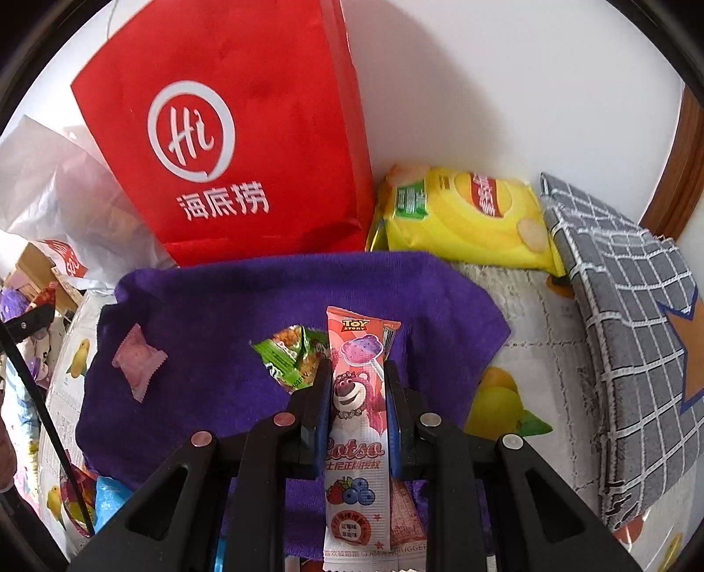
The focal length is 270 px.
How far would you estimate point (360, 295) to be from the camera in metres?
0.215

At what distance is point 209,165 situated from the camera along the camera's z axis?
0.159m

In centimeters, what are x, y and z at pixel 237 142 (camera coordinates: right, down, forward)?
(-7.9, -10.3, 14.4)

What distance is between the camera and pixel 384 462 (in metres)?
0.083

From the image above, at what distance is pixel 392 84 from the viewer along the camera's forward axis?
0.195 metres

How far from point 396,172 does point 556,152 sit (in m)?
0.199

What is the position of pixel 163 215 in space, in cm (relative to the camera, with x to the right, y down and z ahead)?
(-18.8, -8.1, 20.3)

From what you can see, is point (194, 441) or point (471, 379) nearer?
point (194, 441)

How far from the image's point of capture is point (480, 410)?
0.158m

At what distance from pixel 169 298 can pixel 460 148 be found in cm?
35.5

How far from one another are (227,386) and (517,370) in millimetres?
221

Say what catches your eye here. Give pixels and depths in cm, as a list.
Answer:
- plush purple towel [211,308]: 23.4 cm
- stiff red paper bag [246,131]: 13.7 cm
- green triangular packet [293,356]: 14.5 cm

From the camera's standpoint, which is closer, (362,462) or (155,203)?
(362,462)

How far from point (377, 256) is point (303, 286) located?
6.7 centimetres

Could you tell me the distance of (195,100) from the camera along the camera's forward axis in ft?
0.377

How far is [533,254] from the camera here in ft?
0.670

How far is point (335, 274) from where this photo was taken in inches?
8.40

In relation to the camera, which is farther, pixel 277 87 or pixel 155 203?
pixel 155 203
